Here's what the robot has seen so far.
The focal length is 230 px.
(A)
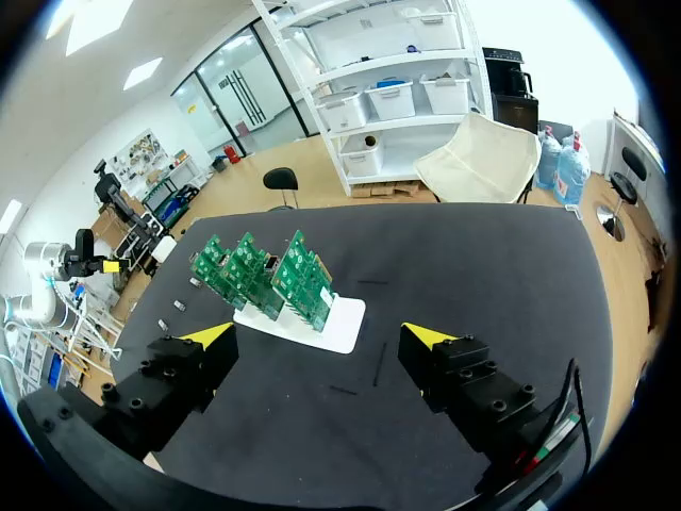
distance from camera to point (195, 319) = 41.3 cm
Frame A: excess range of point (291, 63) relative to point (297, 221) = 57.4 cm
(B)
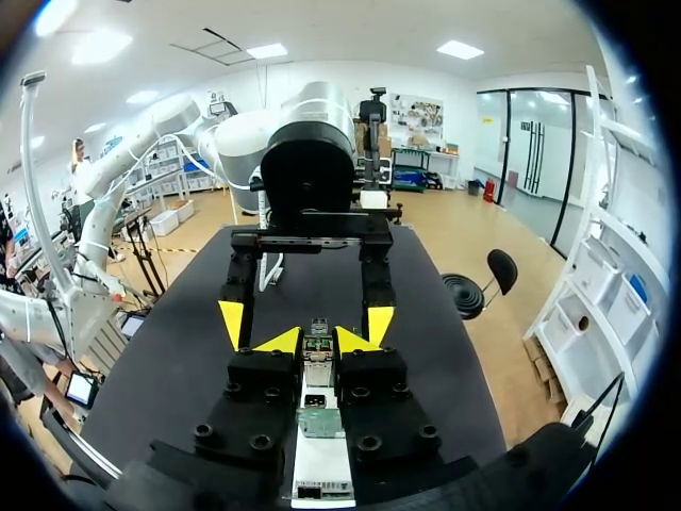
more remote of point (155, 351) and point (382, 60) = Point (382, 60)
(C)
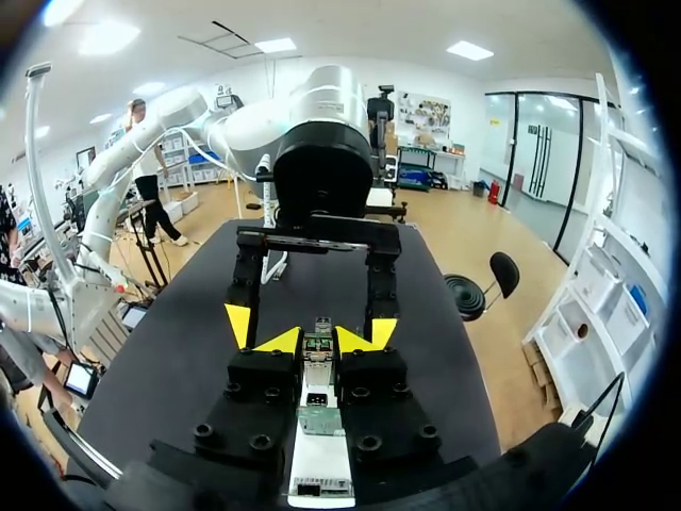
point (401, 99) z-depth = 333.0 cm
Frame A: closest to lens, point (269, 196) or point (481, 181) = Point (481, 181)
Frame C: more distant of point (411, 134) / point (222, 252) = Point (411, 134)
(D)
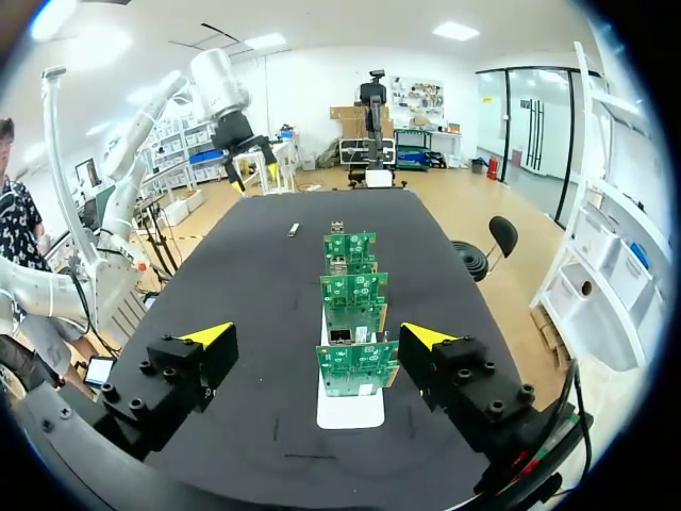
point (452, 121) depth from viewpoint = 350.1 cm
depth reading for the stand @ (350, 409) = 21.4 cm
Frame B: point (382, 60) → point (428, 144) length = 188.6 cm
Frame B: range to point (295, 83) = 329.1 cm
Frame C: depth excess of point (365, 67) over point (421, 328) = 268.5 cm
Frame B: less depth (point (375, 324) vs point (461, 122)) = Point (375, 324)
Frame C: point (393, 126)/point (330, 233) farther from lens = Point (393, 126)
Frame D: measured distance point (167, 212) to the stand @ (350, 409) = 339.6 cm
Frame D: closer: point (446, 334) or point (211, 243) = Point (446, 334)
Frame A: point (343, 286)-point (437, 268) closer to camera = Point (437, 268)
